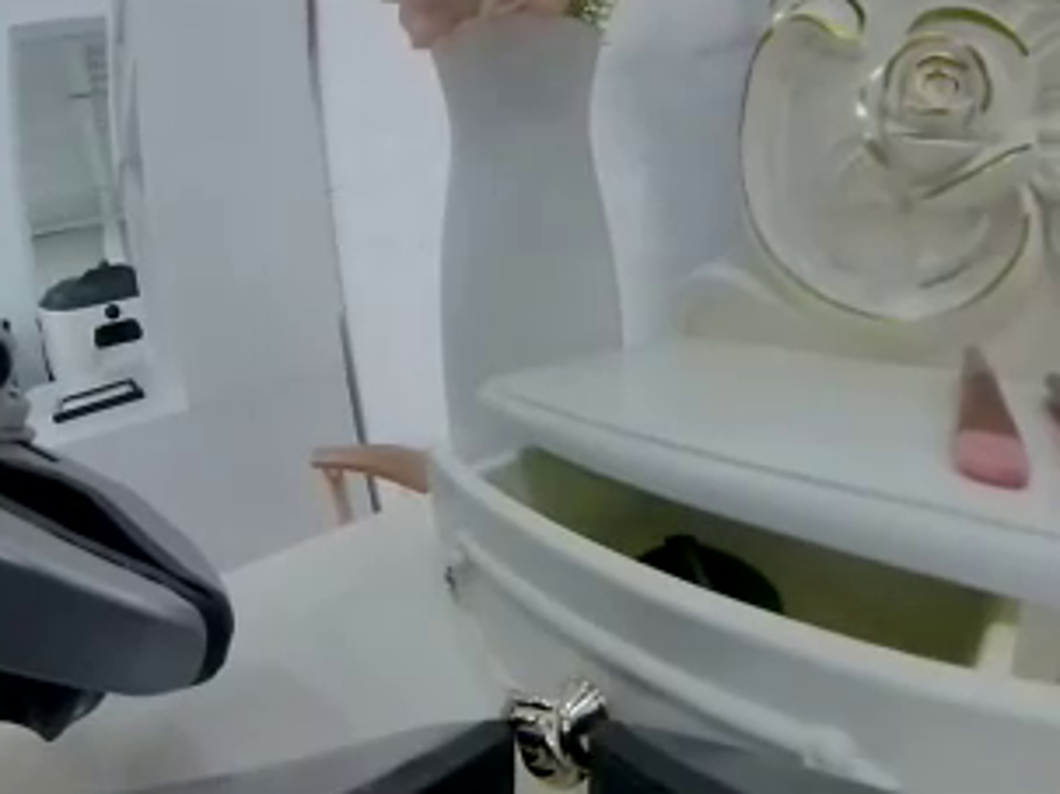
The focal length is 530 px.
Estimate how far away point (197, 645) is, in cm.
10.6
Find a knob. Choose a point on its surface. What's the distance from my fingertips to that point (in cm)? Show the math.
Where the fingertips would meet: at (526, 720), depth ≈ 10.7 cm
Knob: at (561, 725), depth ≈ 9.1 cm
Forward = object depth - fingertip depth = 9.1 - 10.7 = -1.6 cm
Right of the fingertips ≈ 0.7 cm
Down from the fingertips ≈ -0.7 cm
Total distance = sqrt(forward^2 + right^2 + down^2) = sqrt((-1.6)^2 + 0.7^2 + (-0.7)^2) = 1.9 cm
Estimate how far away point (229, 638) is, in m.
0.115
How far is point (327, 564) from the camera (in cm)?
26.1
